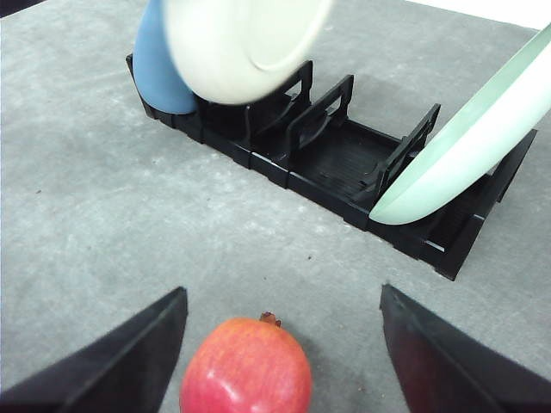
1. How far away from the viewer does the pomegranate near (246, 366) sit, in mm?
214 mm.
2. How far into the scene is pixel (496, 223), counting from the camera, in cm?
35.4 cm.
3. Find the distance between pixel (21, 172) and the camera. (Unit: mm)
432 mm.
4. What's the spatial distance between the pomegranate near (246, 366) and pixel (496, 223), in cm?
26.5 cm.
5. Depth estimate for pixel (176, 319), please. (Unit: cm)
11.2 cm.
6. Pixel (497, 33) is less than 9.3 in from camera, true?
No.
